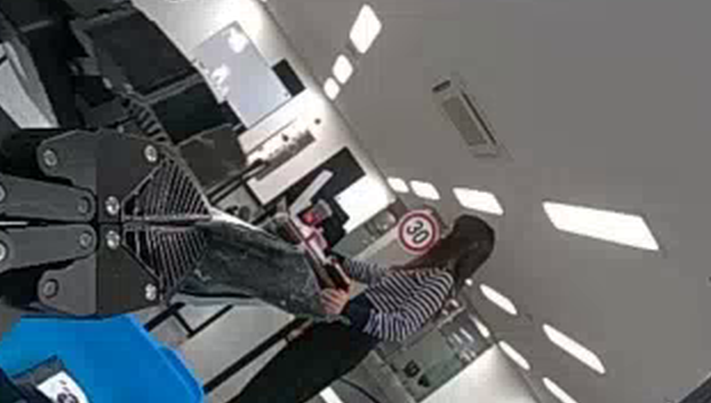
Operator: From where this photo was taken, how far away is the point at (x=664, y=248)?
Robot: 314.2 centimeters
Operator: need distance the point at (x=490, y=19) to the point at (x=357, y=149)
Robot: 409.4 centimeters
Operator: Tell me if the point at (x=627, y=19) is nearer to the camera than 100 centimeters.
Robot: no
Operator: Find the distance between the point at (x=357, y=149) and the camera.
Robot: 726.5 centimeters
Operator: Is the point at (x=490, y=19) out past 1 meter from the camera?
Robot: yes
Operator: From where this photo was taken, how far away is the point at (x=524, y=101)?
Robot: 352.8 centimeters
